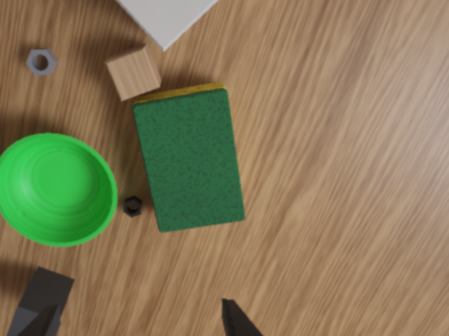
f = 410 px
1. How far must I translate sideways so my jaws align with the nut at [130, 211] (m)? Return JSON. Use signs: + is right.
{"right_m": -0.017}
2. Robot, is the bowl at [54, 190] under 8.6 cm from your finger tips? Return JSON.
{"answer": false}
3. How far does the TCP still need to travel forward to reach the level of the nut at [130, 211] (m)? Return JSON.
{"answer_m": 0.144}
